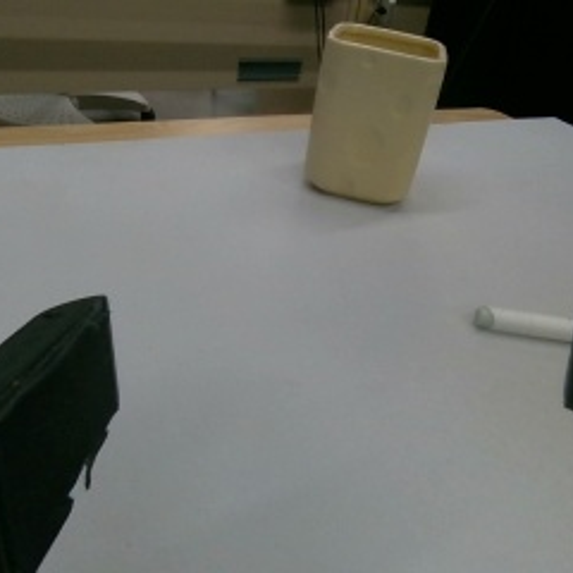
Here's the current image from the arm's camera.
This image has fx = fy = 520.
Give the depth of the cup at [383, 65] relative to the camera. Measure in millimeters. I'd say 332mm.
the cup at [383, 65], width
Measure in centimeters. The cup at [383, 65]: about 7.9cm.
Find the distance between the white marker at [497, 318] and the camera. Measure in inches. The white marker at [497, 318] sits about 11.5in away.
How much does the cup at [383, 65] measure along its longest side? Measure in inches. 5.1in.
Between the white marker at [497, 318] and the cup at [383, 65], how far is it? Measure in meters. About 0.175m, straight-line.
